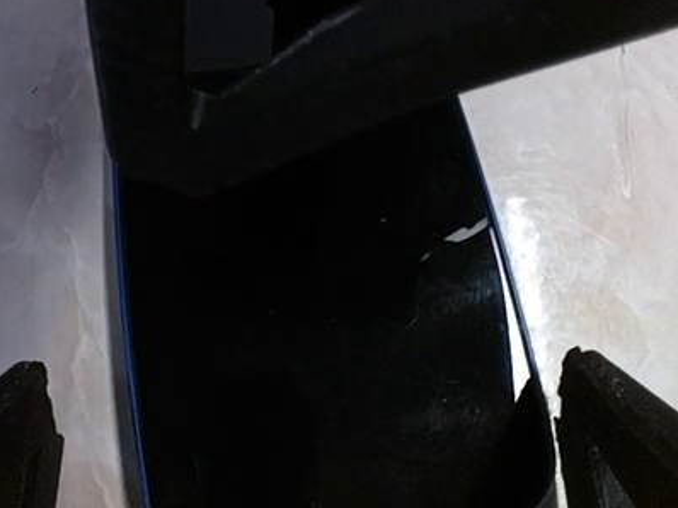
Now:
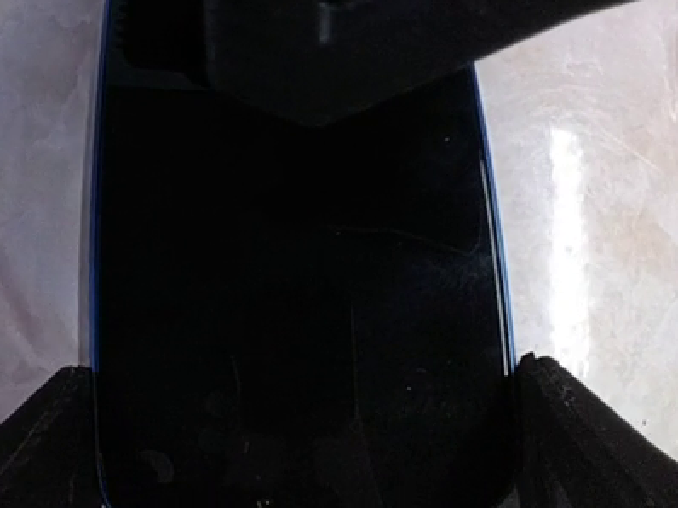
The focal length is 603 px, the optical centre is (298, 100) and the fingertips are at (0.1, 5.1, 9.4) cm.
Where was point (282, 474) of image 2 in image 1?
out of view
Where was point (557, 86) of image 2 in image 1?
[512, 173]
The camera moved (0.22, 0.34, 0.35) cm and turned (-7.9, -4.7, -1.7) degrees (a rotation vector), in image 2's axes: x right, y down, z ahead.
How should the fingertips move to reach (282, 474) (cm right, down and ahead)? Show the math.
Match in image 1: out of view, so can't triangulate
Depth: about 8.5 cm
Right of the camera: about -0.3 cm
Down from the camera: about 6.1 cm
Offset = (right, down, depth) - fingertips = (-0.3, 6.1, 8.5) - (0.1, 5.1, 9.4) = (-0.4, 1.0, -0.9) cm
Is that point where the fingertips would close? yes
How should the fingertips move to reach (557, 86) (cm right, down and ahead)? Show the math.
Match in image 1: (512, 173)
Lens distortion: too large to triangulate
Depth: about 11.7 cm
Right of the camera: about 5.4 cm
Down from the camera: about -0.3 cm
Offset = (right, down, depth) - fingertips = (5.4, -0.3, 11.7) - (0.1, 5.1, 9.4) = (5.3, -5.4, 2.3) cm
Is that point where the fingertips would close? no
